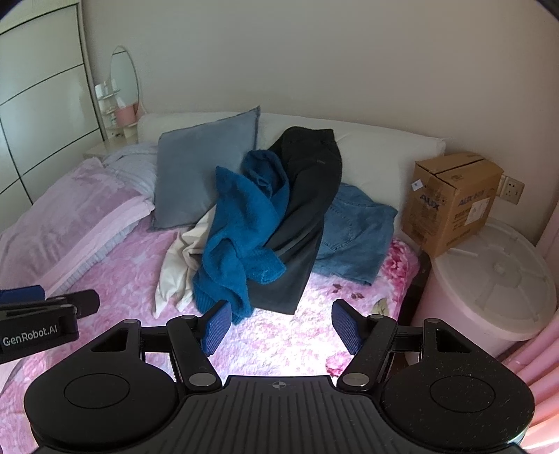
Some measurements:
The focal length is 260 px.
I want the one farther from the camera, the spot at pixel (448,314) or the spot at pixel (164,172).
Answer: the spot at pixel (164,172)
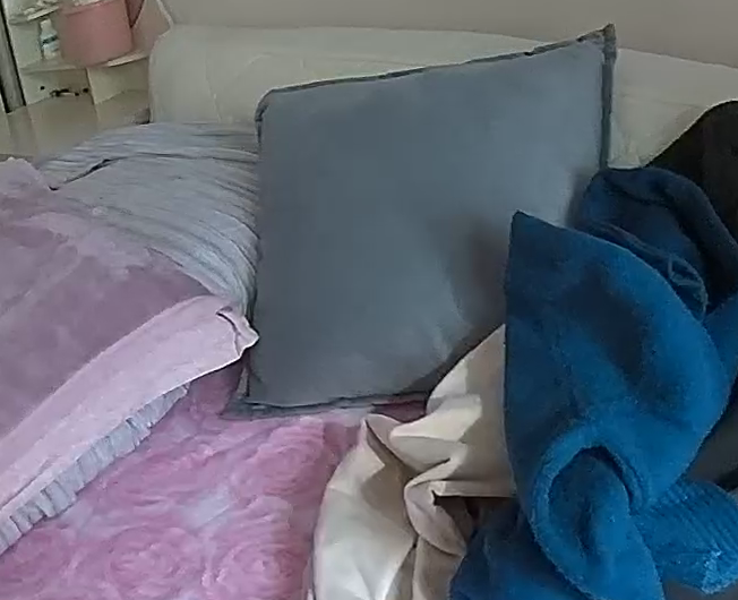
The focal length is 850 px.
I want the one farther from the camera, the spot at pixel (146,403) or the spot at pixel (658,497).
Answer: the spot at pixel (146,403)
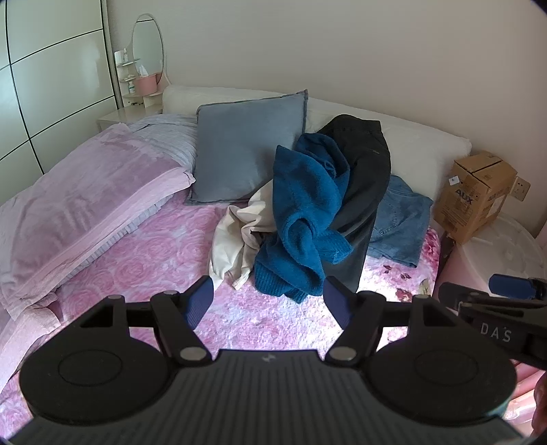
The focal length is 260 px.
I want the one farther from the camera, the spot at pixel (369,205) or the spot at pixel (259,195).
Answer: the spot at pixel (259,195)
